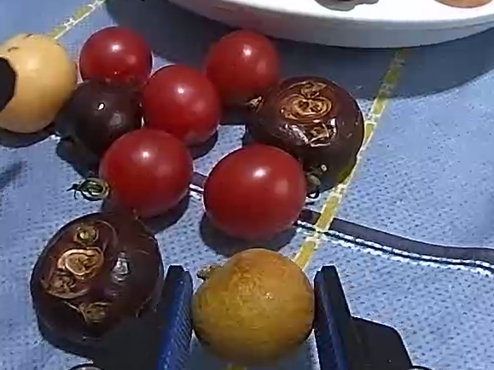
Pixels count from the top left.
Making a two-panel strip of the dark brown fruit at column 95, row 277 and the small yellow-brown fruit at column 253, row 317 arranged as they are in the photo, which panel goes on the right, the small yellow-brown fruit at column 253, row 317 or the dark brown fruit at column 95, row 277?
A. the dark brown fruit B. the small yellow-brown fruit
B.
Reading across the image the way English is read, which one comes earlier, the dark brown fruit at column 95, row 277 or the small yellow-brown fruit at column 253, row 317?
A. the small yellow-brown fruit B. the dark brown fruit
B.
